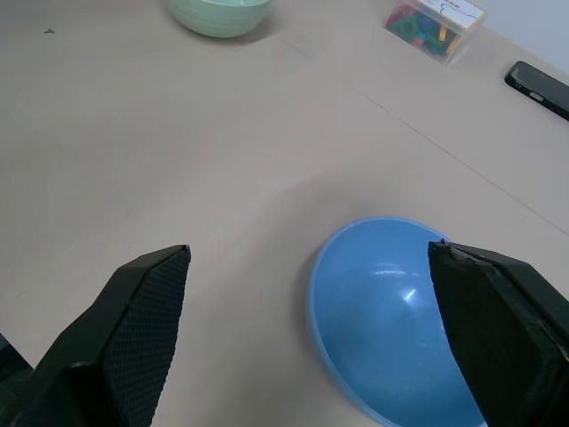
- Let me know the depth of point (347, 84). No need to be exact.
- Approximately 42 centimeters.
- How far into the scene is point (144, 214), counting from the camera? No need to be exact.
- The depth is 26 centimeters.
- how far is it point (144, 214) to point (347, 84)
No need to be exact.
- Estimated: 29 centimeters.
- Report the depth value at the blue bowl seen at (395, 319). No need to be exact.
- That's 25 centimeters.
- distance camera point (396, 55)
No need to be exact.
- Estimated at 49 centimeters.
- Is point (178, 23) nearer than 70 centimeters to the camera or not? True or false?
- True
